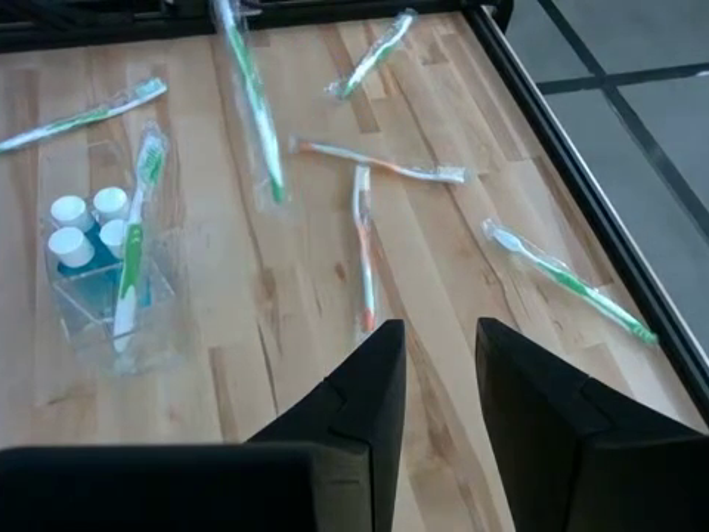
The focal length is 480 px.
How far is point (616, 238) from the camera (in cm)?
50.7
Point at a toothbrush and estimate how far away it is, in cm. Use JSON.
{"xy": [516, 244], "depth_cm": 49.0}
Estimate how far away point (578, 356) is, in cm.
44.8
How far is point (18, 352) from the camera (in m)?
0.386
